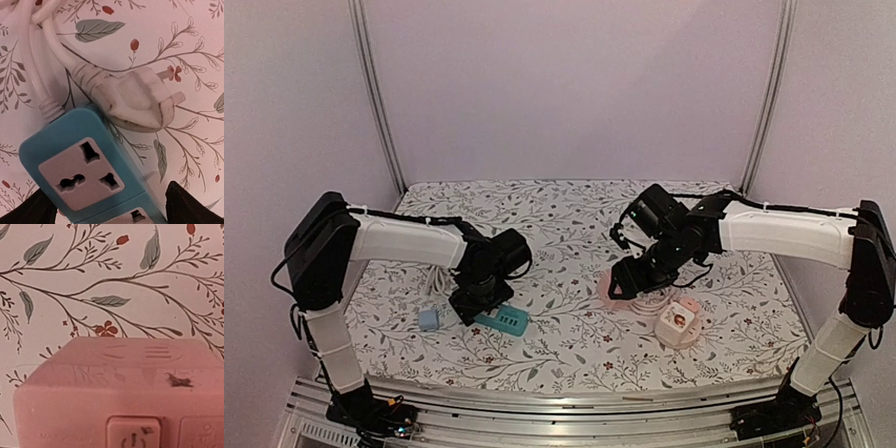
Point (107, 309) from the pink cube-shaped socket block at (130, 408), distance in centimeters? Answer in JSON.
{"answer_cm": 14.4}
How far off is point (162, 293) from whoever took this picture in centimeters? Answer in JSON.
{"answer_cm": 18.8}
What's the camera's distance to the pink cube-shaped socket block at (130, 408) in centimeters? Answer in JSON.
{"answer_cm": 6.1}
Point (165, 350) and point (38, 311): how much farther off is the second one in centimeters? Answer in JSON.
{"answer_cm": 12.3}
